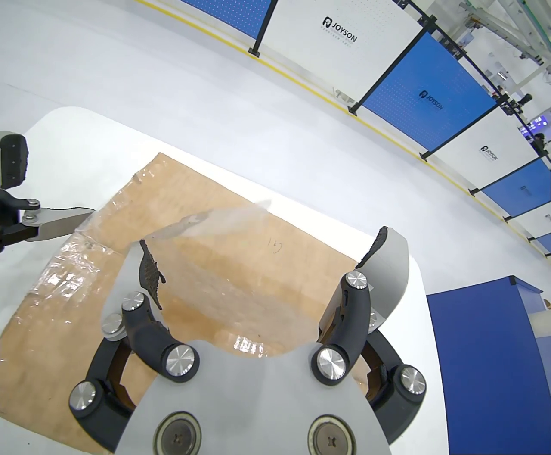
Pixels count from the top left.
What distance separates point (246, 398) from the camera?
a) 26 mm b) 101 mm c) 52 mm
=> c
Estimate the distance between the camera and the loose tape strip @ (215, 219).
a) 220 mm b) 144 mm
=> a
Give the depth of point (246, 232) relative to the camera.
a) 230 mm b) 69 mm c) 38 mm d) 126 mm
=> a
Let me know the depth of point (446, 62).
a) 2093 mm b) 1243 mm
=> a
